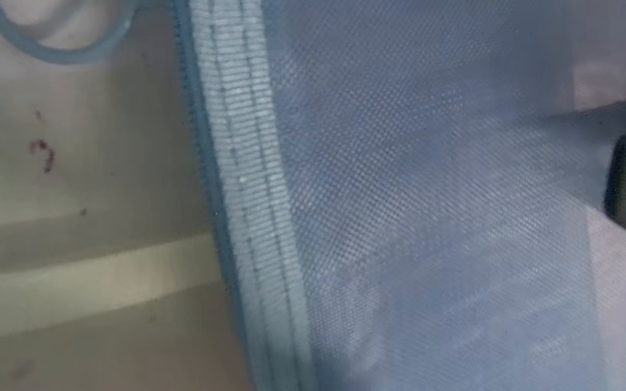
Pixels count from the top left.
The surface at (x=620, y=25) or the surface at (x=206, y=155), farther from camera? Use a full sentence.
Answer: Comparing how far the surface at (x=620, y=25) and the surface at (x=206, y=155) are from the camera, the farther is the surface at (x=620, y=25).
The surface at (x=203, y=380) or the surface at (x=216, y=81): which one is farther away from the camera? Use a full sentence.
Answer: Of the surface at (x=203, y=380) and the surface at (x=216, y=81), the camera is farther from the surface at (x=203, y=380).
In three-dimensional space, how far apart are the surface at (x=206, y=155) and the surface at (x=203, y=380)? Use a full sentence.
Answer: Taking depth into account, the surface at (x=206, y=155) and the surface at (x=203, y=380) are 0.047 m apart.
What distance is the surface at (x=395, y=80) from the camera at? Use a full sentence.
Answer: The surface at (x=395, y=80) is at a depth of 0.103 m.
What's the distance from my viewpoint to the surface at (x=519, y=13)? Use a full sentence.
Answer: From the lens, the surface at (x=519, y=13) is about 0.125 m away.
